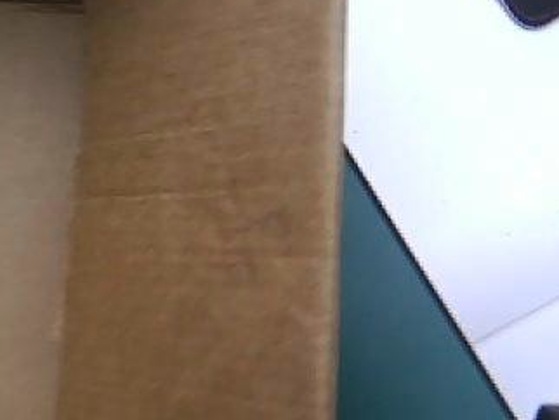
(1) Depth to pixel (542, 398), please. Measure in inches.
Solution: about 11.9 inches
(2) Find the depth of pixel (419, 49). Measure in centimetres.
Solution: about 32.2 centimetres
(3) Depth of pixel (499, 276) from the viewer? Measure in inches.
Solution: about 12.2 inches
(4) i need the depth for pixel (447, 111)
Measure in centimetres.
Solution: about 31.9 centimetres
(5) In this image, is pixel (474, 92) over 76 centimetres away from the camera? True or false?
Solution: false
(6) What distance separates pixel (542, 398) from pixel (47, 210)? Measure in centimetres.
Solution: about 18.3 centimetres
